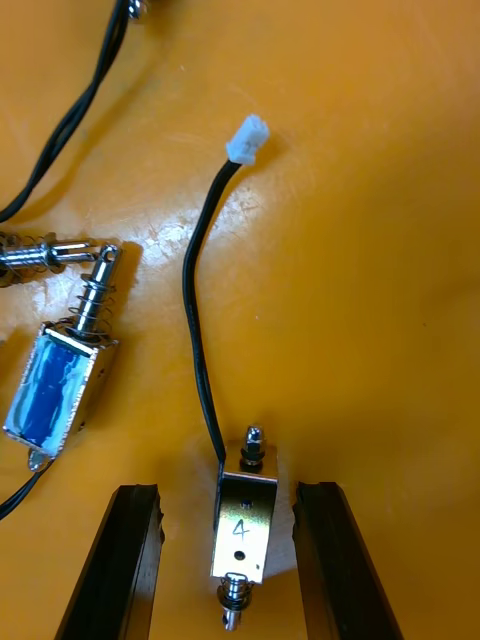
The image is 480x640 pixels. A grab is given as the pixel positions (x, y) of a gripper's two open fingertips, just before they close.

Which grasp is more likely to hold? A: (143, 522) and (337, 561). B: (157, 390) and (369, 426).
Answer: A

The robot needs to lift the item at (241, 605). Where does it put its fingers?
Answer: [[177, 516], [310, 534]]

